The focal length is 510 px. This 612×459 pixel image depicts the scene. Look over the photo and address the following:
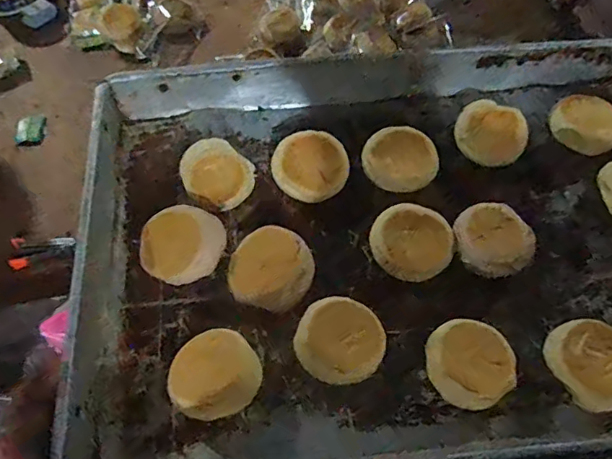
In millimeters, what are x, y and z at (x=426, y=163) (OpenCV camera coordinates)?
(130, -71, 553)

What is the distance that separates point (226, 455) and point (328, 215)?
249mm

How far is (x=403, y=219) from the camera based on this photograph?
49.4 centimetres

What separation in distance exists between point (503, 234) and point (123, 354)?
1.214ft

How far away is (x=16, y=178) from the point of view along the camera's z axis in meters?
0.847

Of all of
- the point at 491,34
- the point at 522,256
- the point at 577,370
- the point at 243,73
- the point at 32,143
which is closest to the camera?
the point at 577,370

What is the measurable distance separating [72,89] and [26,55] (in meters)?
0.127

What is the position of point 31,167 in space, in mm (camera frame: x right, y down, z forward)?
(-462, -105, 863)

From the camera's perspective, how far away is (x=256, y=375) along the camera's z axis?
1.382 feet

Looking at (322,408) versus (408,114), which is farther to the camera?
(408,114)

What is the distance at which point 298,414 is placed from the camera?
432 mm

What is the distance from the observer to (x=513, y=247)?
1.619 feet

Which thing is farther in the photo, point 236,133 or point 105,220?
point 236,133

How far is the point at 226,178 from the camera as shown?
0.525 meters

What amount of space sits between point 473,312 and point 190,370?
0.256 meters

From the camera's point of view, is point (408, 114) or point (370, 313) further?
point (408, 114)

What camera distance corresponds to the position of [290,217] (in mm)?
536

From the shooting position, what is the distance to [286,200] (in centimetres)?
54.2

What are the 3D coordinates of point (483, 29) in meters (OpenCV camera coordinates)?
(0.397, -0.449, 1.151)

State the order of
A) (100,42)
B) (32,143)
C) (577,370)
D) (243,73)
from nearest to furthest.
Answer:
(577,370), (243,73), (32,143), (100,42)

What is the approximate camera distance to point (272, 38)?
993 millimetres

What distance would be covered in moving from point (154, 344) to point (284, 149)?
0.228 metres

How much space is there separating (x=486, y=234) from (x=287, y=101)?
0.879 feet
